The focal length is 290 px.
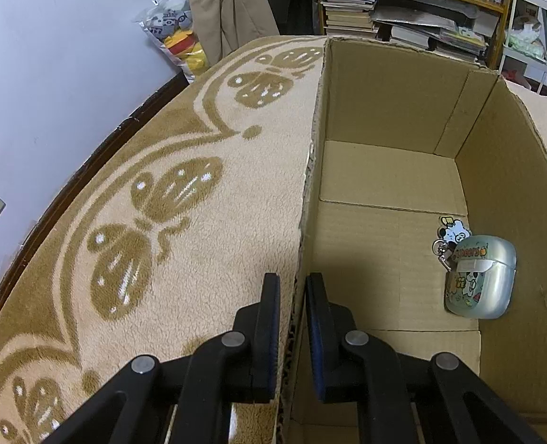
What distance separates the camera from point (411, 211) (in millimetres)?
225

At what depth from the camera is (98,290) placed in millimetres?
246

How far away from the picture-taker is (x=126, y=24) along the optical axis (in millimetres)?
816

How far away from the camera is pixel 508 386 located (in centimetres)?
11.6

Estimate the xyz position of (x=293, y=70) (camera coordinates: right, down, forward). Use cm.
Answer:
(2.8, -22.5, 39.4)

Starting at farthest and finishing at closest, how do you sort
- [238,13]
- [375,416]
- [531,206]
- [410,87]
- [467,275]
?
[238,13], [410,87], [467,275], [531,206], [375,416]

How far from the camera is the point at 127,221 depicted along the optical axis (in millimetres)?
284

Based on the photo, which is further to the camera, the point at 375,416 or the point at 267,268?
the point at 267,268

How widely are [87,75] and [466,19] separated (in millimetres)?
1395

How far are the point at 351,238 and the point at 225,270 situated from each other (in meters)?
0.104

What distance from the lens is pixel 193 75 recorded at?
105.2 centimetres

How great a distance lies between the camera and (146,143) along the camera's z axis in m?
0.354

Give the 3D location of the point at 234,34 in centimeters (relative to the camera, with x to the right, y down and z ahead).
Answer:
(-15.8, -70.7, 94.1)

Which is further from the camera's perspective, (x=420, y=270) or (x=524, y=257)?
(x=420, y=270)

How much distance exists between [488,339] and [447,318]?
3.8cm

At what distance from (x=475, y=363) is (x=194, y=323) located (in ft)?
0.709

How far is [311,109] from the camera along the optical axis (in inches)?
13.05

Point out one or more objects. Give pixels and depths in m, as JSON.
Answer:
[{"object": "pale green case", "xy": [480, 277], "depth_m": 0.149}, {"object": "box", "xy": [528, 229], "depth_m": 0.132}]
